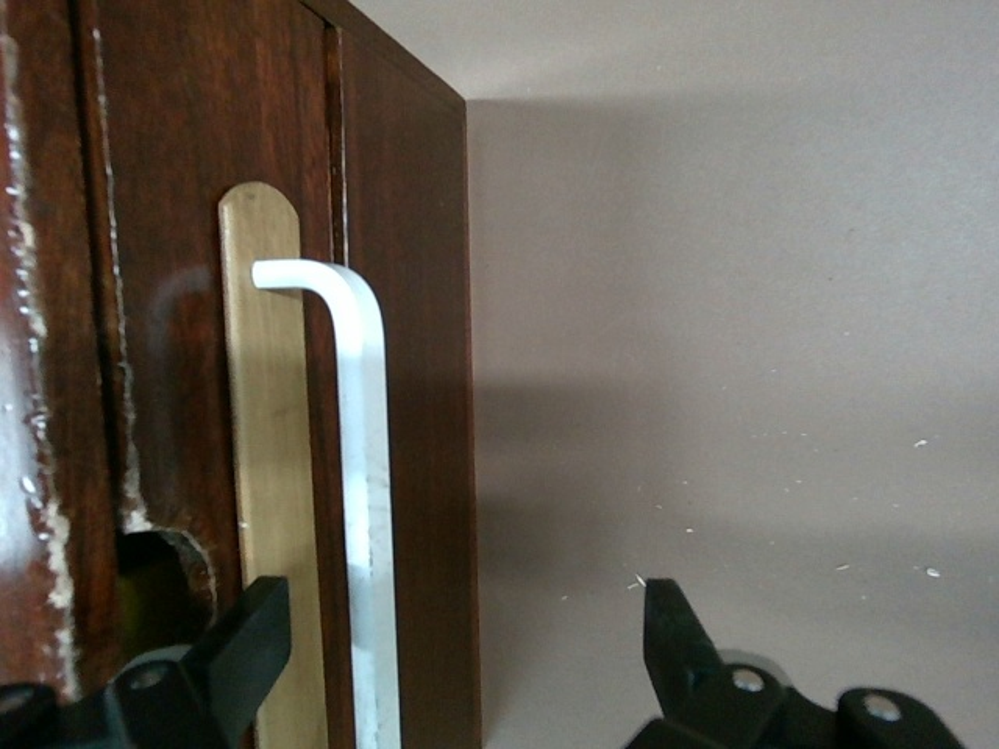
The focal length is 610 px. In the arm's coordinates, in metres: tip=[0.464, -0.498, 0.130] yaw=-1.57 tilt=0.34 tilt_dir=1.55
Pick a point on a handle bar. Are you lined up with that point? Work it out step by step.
Handle bar: at (361, 468)
Spot straight below the gripper: (579, 484)
Error right in the picture ≈ -0.022 m
Error up in the picture ≈ 0.041 m
Picture right, in the arm's axes = (cos(yaw), sin(yaw)) = (cos(-1.57), sin(-1.57)) = (0.001, -1.000)
Picture up, in the arm's axes = (-sin(yaw), cos(yaw)) = (1.000, 0.001)
Move = error right × picture right + error up × picture up = -0.022 × (0.001, -1.000) + 0.041 × (1.000, 0.001) = (0.041, 0.022) m
Target = tip + move = (0.464, -0.498) + (0.041, 0.022) = (0.505, -0.476) m
Length of the move = √(0.041² + 0.022²) = 0.047 m
Lined up (within 0.02 m)? 0.047 ≥ 0.02, so no
